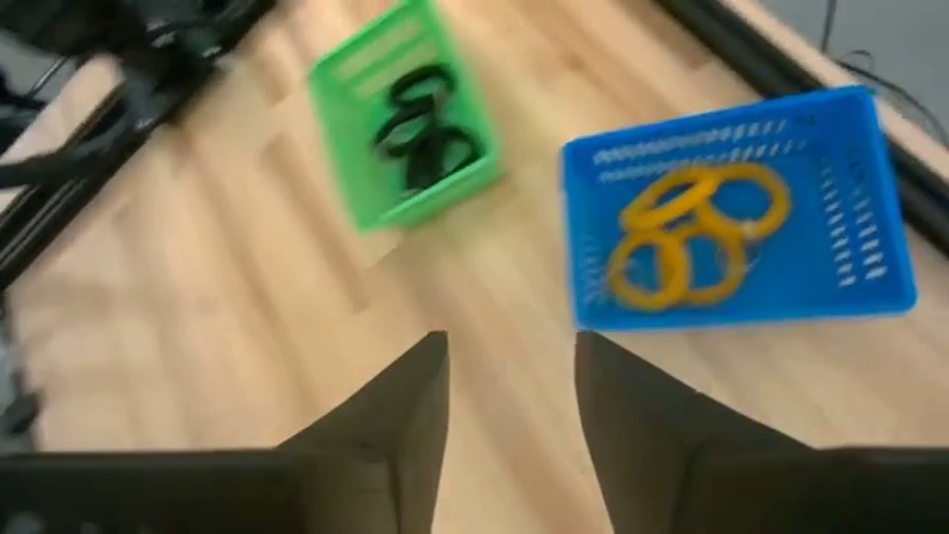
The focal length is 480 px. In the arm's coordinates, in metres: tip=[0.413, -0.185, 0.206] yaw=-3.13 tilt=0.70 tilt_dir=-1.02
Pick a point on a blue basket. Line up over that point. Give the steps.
Blue basket: at (831, 223)
Going straight down, the gripper lands at: (622, 370)
Error right in the image: about 0.121 m
Error up in the image: about 0.081 m
Image right, in the arm's axes = (cos(yaw), sin(yaw)) = (cos(-3.13), sin(-3.13)) = (-1.000, -0.012)
Image up, in the arm's axes = (-sin(yaw), cos(yaw)) = (0.012, -1.000)
Move = error right * image right + error up * image up = 0.121 * (-1.000, -0.012) + 0.081 * (0.012, -1.000) = (-0.120, -0.082) m
Target = tip + move = (0.413, -0.185) + (-0.120, -0.082) = (0.293, -0.267) m
Distance to move = sqrt((-0.120)^2 + (-0.082)^2) = 0.145 m
Lined up before the move (within 0.02 m)? 0.145 >= 0.02, so no
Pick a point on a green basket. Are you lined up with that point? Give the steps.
Green basket: at (349, 103)
Going straight down, the gripper lands at: (622, 370)
Error right in the image: about -0.203 m
Error up in the image: about 0.220 m
Image right, in the arm's axes = (cos(yaw), sin(yaw)) = (cos(-3.13), sin(-3.13)) = (-1.000, -0.012)
Image up, in the arm's axes = (-sin(yaw), cos(yaw)) = (0.012, -1.000)
Move = error right * image right + error up * image up = -0.203 * (-1.000, -0.012) + 0.220 * (0.012, -1.000) = (0.206, -0.218) m
Target = tip + move = (0.413, -0.185) + (0.206, -0.218) = (0.619, -0.403) m
Distance to move = sqrt(0.206^2 + (-0.218)^2) = 0.300 m
Lined up (within 0.02 m)? 0.300 >= 0.02, so no
